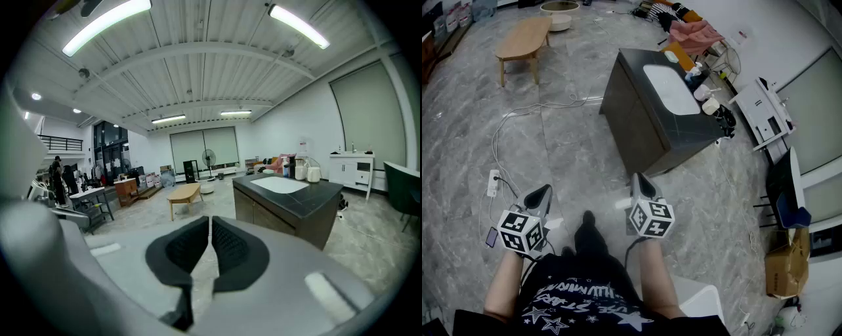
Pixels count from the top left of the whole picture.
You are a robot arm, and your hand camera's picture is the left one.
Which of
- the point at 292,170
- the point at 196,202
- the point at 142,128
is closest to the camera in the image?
the point at 292,170

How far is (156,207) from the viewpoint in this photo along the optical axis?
2.194 metres

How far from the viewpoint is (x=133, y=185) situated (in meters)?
2.603

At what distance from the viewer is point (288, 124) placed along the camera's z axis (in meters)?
2.792

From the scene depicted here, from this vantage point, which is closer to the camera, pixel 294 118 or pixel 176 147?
pixel 294 118

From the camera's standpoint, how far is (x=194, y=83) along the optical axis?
6.319 ft

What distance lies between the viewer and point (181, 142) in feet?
15.750

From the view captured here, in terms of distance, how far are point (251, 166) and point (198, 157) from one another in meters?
2.758

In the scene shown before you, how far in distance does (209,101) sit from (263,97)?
6.413ft

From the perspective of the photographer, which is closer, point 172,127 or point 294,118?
point 294,118

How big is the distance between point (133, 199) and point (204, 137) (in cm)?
405.9

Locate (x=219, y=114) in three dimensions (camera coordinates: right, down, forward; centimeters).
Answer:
(39.3, -237.0, 408.6)

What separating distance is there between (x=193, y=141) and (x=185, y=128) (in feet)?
2.419

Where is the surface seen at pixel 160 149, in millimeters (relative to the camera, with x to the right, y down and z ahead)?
(-2473, -906, 4524)

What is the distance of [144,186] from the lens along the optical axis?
3.728 metres

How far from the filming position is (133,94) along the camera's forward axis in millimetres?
1677

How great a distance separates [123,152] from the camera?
14.186 ft
